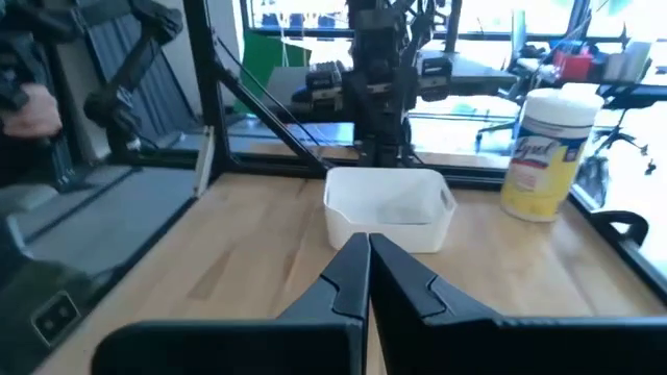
### Please tell me the depth of pixel x=260, y=154 as seen from the camera. Report lengths in inches.
31.3 inches from the camera.

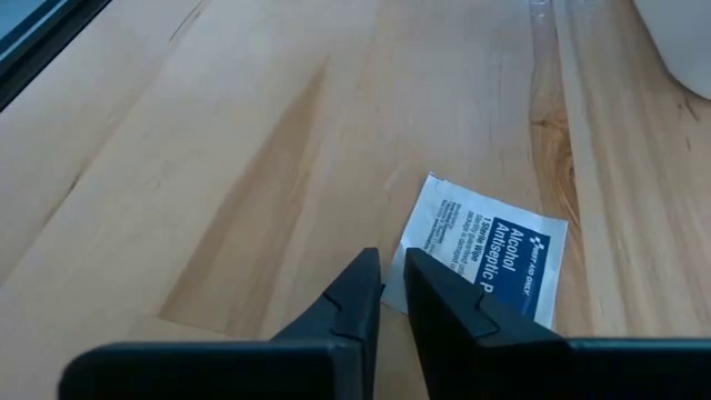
### Please tell me the depth of the alcohol packet at x=488, y=250 as seen from the camera. Report lengths in inches.
3.9 inches from the camera.

